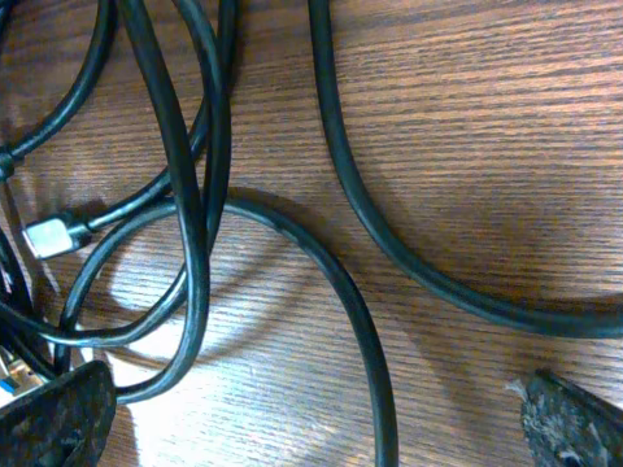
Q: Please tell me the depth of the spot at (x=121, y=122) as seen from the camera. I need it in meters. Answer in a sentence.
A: The spot at (x=121, y=122) sits 0.150 m from the camera.
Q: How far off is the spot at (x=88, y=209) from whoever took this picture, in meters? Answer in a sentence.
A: From where the picture was taken, the spot at (x=88, y=209) is about 0.160 m away.
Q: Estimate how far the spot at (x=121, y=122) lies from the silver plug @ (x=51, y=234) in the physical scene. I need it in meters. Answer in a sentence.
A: The distance separating the silver plug @ (x=51, y=234) and the spot at (x=121, y=122) is roughly 0.050 m.
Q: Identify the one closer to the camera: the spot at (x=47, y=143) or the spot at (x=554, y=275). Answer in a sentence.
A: In the comparison between the spot at (x=47, y=143) and the spot at (x=554, y=275), the closer to the camera is the spot at (x=554, y=275).
